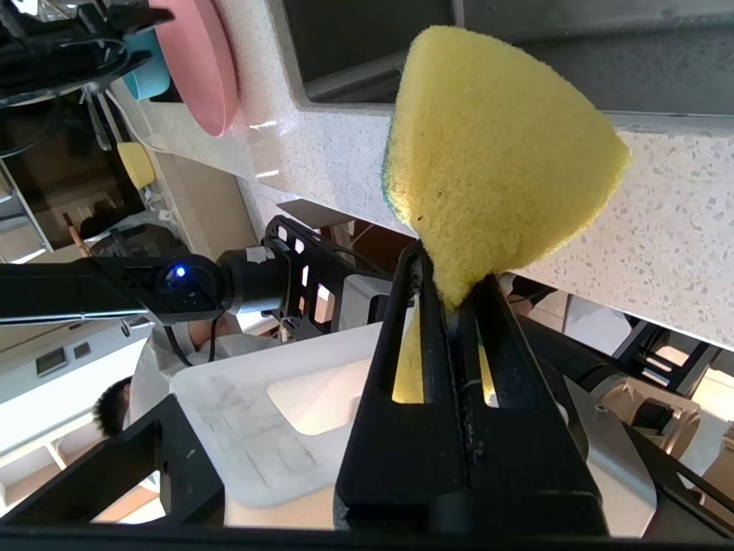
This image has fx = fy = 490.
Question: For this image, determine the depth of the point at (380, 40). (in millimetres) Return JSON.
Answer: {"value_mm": 517}

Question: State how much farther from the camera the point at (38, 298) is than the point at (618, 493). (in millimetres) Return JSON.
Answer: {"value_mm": 196}

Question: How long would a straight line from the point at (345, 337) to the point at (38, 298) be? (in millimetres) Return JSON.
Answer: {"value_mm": 332}

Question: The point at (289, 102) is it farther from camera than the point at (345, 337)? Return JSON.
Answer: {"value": true}

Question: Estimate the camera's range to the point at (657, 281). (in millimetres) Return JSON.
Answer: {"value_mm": 235}

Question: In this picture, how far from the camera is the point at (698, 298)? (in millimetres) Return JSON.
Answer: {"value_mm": 222}

